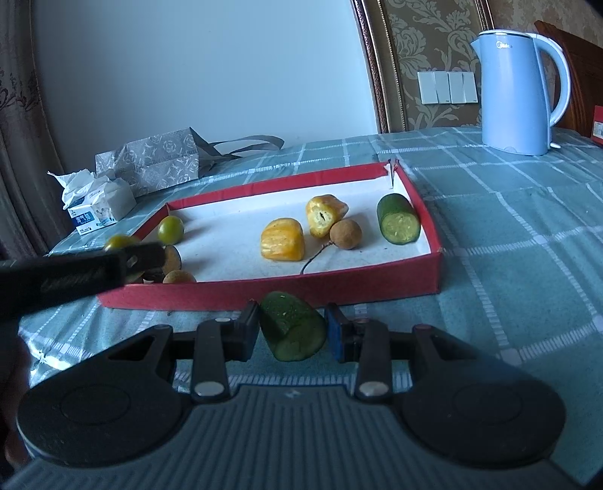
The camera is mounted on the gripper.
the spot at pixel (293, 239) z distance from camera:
24.0 centimeters
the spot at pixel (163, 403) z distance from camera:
4.8 centimeters
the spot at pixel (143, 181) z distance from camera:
57.1 centimeters
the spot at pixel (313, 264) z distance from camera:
23.7 centimeters
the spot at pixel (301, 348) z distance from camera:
12.0 centimeters
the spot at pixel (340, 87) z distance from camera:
68.6 centimeters
